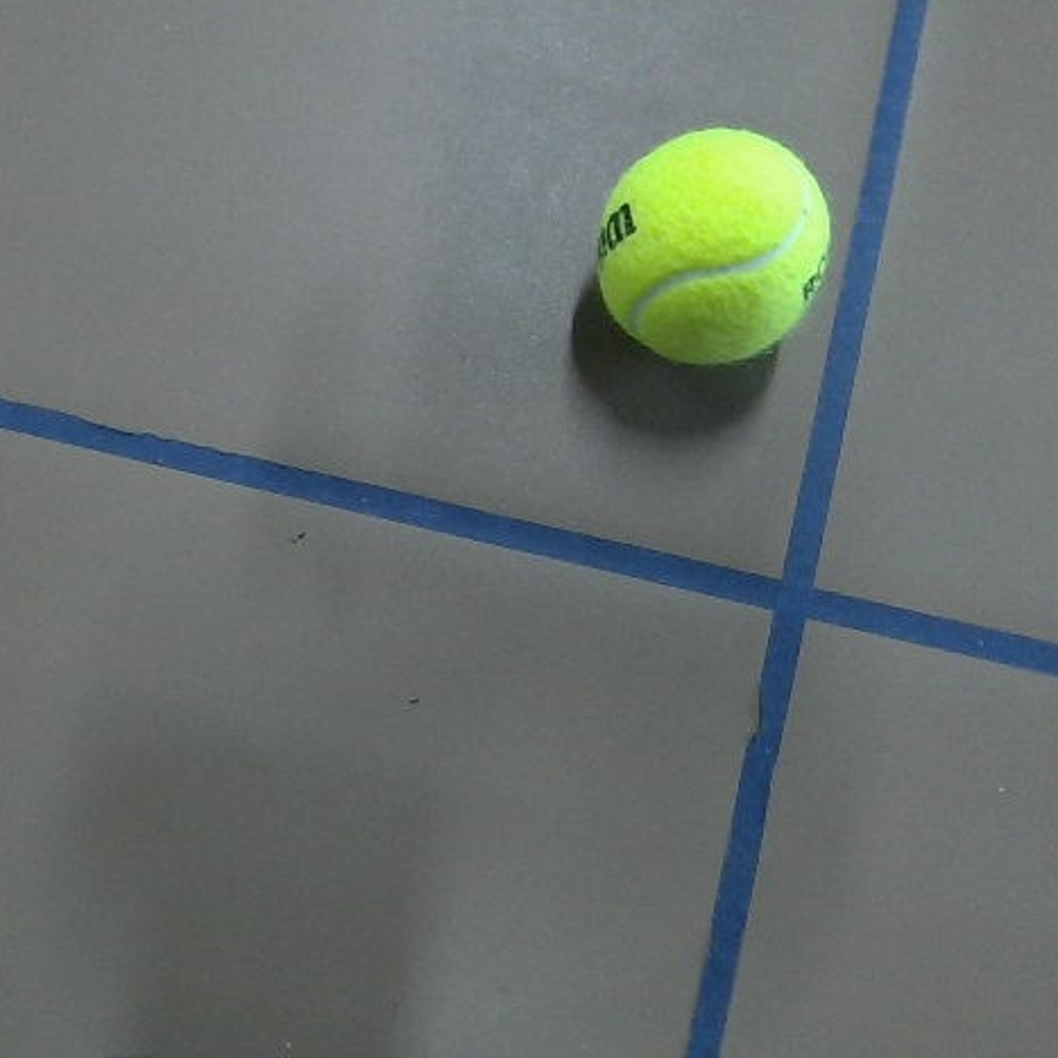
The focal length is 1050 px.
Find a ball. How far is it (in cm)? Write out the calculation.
Pixel: (717, 225)
Edge pixels: (714, 130), (714, 363)
Size in pixels = 363 - 130 = 233 px
Physical size ≈ 6.6 cm
Depth = focal length × physical size / size in pixels = 1050 × 6.6 / 233 = 29.7 cm
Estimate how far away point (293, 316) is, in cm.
35.6
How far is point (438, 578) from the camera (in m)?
0.342
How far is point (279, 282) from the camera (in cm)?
35.7
